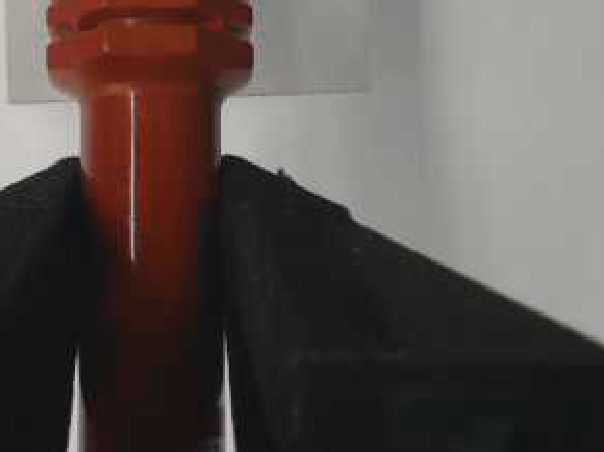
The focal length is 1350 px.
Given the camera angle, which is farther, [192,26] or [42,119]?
[42,119]

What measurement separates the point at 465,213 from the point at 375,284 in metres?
0.132

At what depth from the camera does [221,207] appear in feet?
0.480

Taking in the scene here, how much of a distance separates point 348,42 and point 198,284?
0.232 feet

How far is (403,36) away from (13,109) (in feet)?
0.213

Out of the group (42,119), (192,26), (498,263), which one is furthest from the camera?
(498,263)

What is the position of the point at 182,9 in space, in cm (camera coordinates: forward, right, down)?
(14.8, -1.3, -2.4)

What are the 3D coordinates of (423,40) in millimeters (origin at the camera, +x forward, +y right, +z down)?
(225, 20, -31)

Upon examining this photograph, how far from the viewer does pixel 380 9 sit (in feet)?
0.731

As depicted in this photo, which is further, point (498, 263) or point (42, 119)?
point (498, 263)

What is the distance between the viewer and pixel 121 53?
0.145 metres

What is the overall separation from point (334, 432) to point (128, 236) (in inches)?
3.00

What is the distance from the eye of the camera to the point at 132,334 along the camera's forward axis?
146 mm

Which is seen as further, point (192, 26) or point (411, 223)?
point (411, 223)

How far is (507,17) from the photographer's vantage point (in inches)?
9.01

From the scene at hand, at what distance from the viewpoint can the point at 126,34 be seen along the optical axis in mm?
146

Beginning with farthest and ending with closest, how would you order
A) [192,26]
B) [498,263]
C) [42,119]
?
[498,263]
[42,119]
[192,26]

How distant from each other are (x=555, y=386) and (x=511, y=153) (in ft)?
0.515

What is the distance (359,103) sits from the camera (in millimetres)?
224

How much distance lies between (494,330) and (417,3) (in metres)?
0.141

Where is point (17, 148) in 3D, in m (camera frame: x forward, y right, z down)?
(0.210, -0.045, -0.012)

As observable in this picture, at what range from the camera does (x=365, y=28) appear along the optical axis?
0.682 feet

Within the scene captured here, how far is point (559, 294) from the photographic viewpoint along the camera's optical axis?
0.780ft
